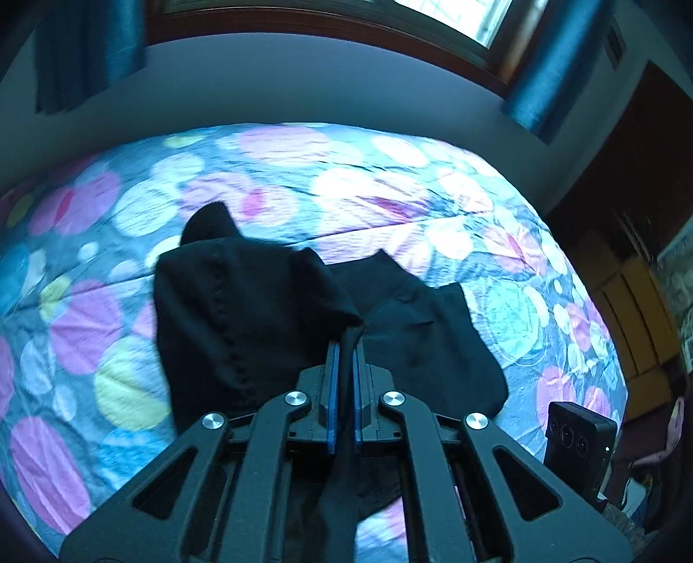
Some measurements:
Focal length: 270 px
Between point (535, 140) and point (383, 217), which is at greater depth?
A) point (383, 217)
B) point (535, 140)
B)
Point (359, 54) vs point (557, 195), which is nearer the lens?
A) point (557, 195)
B) point (359, 54)
B)
Point (249, 193) or point (447, 219): which one is farther away from the camera?
A) point (447, 219)
B) point (249, 193)
A)
Where along the depth axis is point (566, 216), counting from the camera?
A) 1.581 m
B) 1.069 m
A)
